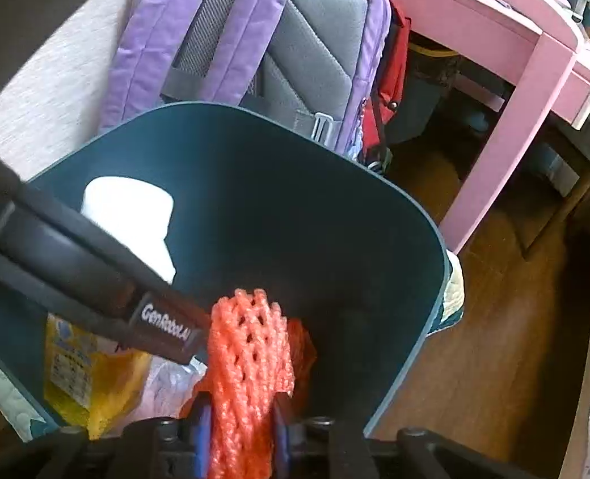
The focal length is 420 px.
**Question:** Measure the straight-line distance from the point at (574,260) to the pink desk near (508,15). Tell me briefly. Don't guess: give n/a if it isn't shown.
**Answer:** 114.6 centimeters or so.

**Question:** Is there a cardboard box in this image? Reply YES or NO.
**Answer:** NO

